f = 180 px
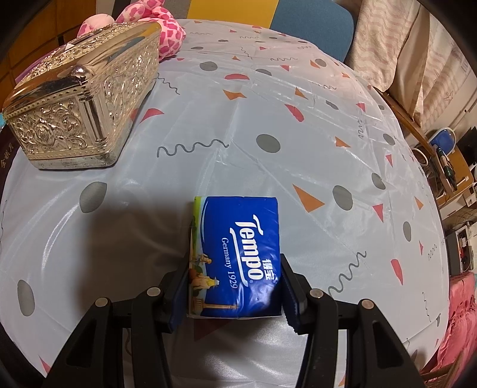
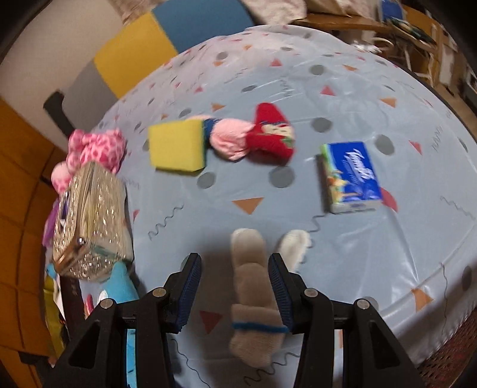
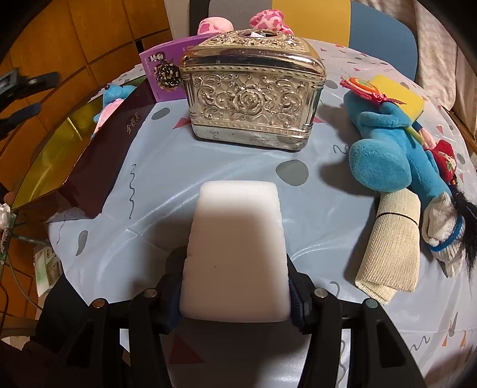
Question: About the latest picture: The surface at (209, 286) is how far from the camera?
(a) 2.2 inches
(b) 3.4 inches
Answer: b

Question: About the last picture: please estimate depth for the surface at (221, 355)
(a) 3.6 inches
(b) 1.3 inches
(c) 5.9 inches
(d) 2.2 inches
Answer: a

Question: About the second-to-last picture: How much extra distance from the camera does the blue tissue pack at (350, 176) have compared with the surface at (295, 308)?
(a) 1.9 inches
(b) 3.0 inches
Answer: b

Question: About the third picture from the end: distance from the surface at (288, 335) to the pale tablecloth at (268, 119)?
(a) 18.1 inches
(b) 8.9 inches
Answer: b

